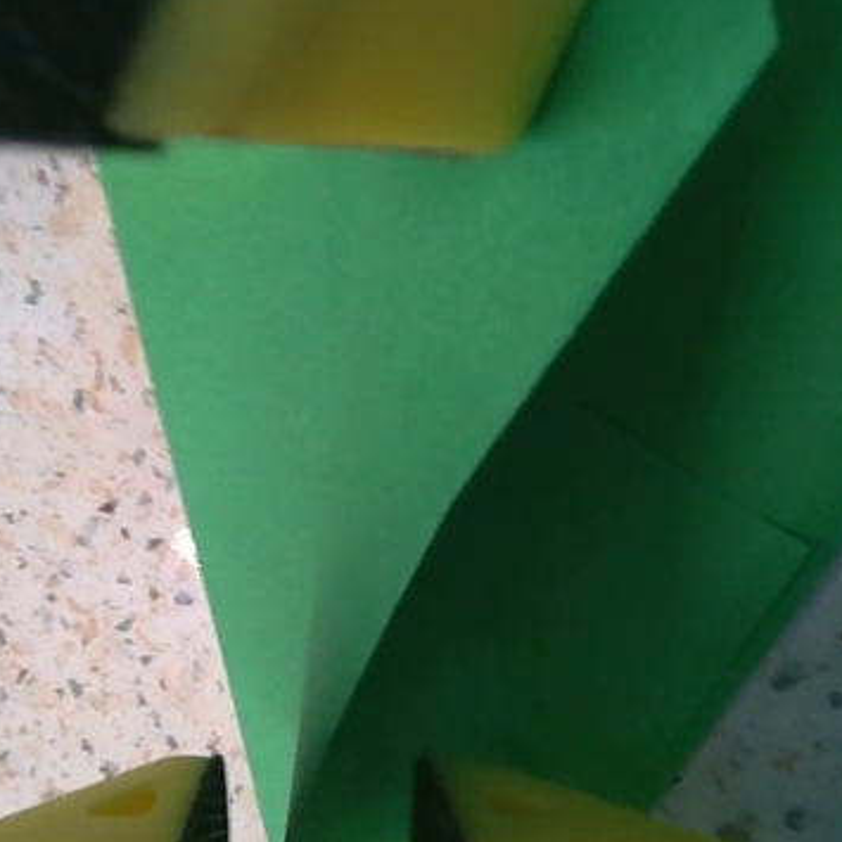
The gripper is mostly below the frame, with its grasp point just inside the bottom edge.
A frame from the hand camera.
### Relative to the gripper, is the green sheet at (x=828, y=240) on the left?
Nope

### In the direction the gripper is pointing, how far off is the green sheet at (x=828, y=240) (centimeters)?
Looks like 1.0 centimeters.

